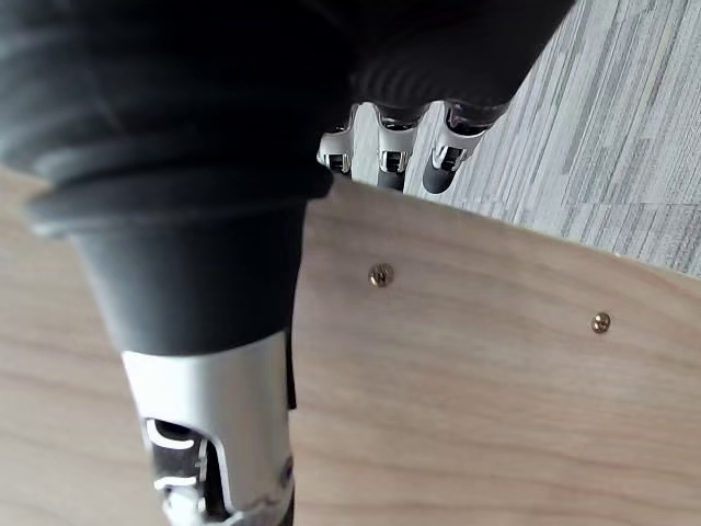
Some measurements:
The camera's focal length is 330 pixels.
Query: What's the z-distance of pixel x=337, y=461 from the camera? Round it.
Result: Around 13 cm.
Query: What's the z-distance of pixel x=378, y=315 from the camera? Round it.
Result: Around 12 cm.
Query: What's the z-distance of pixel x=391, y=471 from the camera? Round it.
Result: Around 14 cm.
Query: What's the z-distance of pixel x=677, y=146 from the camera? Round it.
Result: Around 67 cm.
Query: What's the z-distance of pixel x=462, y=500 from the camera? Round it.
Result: Around 15 cm.
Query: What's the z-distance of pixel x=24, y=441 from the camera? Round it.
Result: Around 11 cm.
